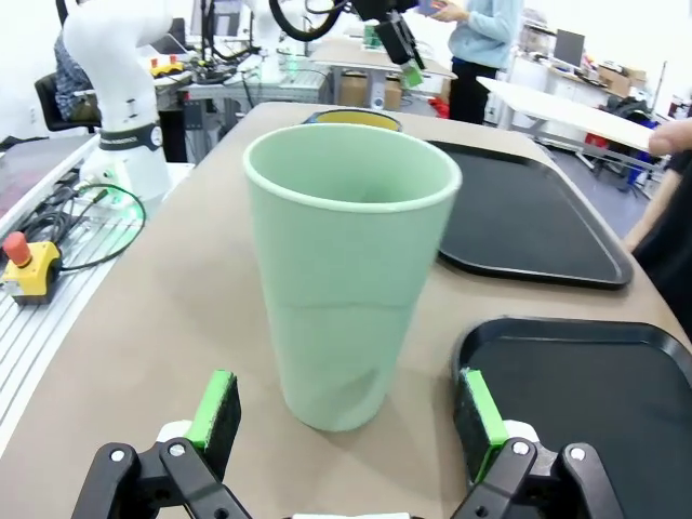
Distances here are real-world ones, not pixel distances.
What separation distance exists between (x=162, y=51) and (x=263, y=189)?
2860 mm

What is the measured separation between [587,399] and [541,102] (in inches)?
54.73

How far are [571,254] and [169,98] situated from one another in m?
2.425

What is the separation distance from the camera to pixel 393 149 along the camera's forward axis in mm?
186

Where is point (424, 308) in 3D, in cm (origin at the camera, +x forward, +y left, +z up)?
(32.4, -6.5, -3.4)

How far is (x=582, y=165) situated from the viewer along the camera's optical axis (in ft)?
11.088

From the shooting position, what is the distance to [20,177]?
2.137 ft

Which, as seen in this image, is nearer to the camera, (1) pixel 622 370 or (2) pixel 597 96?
(1) pixel 622 370

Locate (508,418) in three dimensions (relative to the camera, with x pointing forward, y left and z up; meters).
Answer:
(0.238, -0.110, -0.103)

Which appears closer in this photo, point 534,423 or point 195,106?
point 534,423

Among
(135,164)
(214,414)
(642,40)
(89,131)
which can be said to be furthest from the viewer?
(642,40)

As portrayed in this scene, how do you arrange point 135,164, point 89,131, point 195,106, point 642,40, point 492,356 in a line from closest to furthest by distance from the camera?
1. point 492,356
2. point 135,164
3. point 195,106
4. point 89,131
5. point 642,40

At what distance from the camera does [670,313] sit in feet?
1.113

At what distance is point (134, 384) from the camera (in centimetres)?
24.1

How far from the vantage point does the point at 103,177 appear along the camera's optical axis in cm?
62.2

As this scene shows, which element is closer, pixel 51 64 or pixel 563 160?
pixel 51 64

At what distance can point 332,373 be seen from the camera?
0.182 m

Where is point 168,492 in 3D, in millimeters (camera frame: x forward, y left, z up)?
(85, 48, -60)

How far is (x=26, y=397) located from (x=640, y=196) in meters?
4.238

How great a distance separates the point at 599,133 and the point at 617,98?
112.70 inches

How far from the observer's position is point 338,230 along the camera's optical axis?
12.6 centimetres

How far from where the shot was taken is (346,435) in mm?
228

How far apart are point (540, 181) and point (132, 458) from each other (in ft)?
2.108
